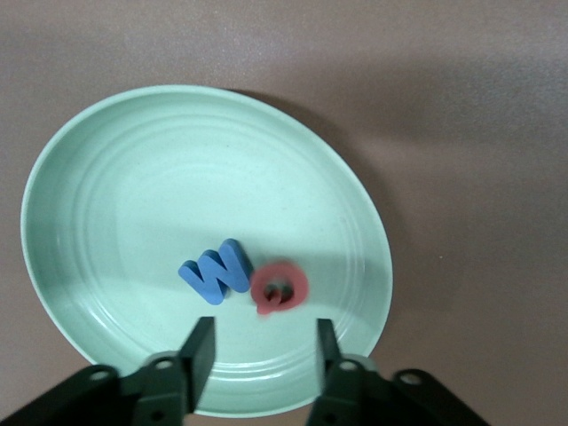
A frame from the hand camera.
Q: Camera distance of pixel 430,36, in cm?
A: ~15.1 cm
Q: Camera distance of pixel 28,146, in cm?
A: ~19.3 cm
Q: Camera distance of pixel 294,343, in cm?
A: ~21.3 cm
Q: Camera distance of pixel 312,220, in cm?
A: ~18.3 cm
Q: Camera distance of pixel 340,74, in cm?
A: ~16.0 cm
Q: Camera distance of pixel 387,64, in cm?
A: ~15.7 cm
